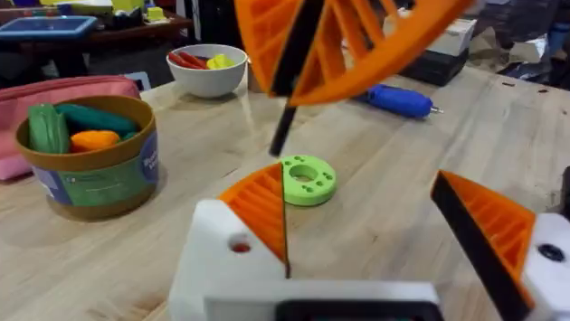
- Nearer to camera: the spot at [36, 168], or the green disc at [307, 178]? Answer in a sentence.
- The spot at [36, 168] is closer to the camera.
- The bucket at [90, 155] from the green disc at [307, 178], distance? Tell me briefly.
- Best guess: 26.0 cm.
- Say the depth of the thin black pin at [283, 133]. Answer in a sentence.
- Its depth is about 12.1 cm.
- Tell me if the bucket at [90, 155] is nearer to the camera than 67 cm.
- yep
